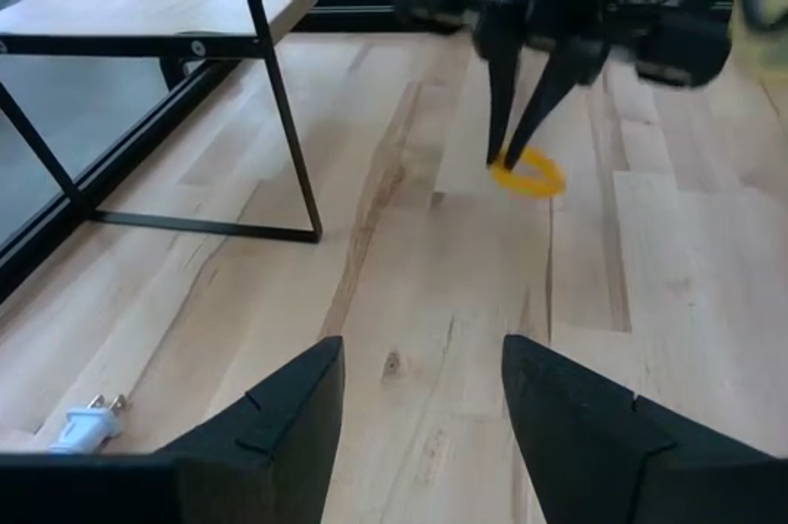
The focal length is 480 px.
how much do i slide the jaws over and up or down so they're lined up on the white plug seen at (95, 426)
In inches, please.
left 6.0in and down 3.9in

Forward distance along the tool axis, fingertips to the white plug seen at (95, 426)? In inches, please.
roughly 3.8in

